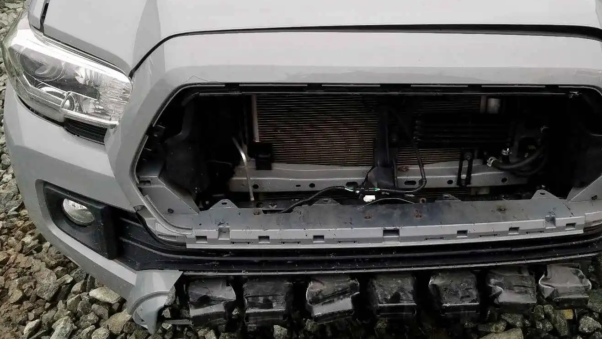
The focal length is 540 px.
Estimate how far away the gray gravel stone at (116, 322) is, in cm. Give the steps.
Edges: (109, 330), (128, 313)
Actual size ≈ 9.6 cm
Size in pixels = sqrt((128 - 109)^2 + (330 - 313)^2) = 25 px
Distance from the camera = focal length * actual size / size in pixels = 540 * 9.6 / 25 = 207.4 cm
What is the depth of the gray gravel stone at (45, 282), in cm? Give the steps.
Edges: (47, 268), (47, 301)
Actual size ≈ 13.3 cm
Size in pixels = 301 - 268 = 33 px
Distance from the camera = focal length * actual size / size in pixels = 540 * 13.3 / 33 = 217.6 cm
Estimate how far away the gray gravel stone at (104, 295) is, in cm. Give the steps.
Edges: (90, 290), (120, 300)
Actual size ≈ 12.1 cm
Size in pixels = sqrt((120 - 90)^2 + (300 - 290)^2) = 32 px
Distance from the camera = focal length * actual size / size in pixels = 540 * 12.1 / 32 = 204.2 cm
